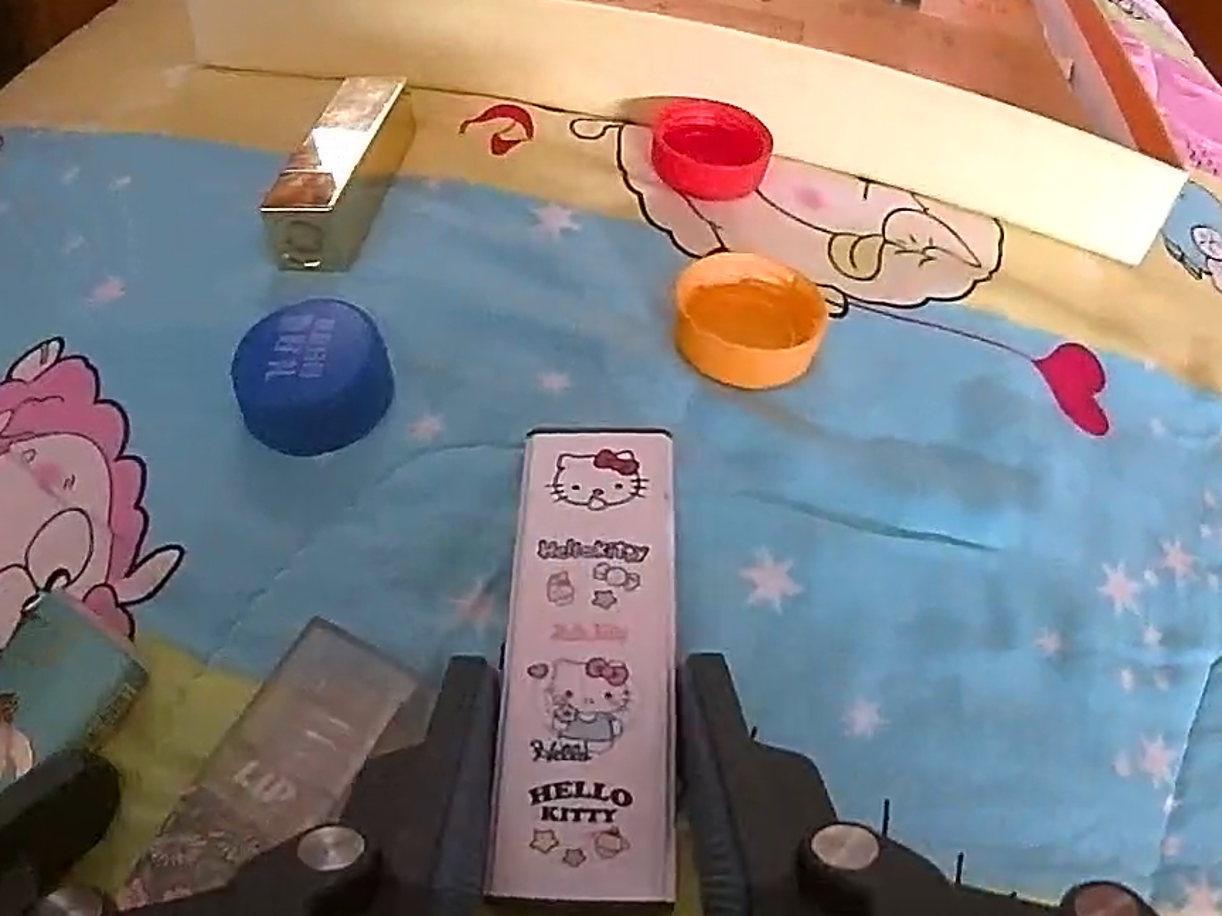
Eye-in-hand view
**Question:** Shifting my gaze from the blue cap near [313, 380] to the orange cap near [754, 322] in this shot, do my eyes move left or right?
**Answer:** right

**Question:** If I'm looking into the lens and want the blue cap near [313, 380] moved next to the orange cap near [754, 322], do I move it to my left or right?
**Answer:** left

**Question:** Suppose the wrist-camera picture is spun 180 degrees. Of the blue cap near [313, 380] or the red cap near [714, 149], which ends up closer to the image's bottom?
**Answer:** the red cap

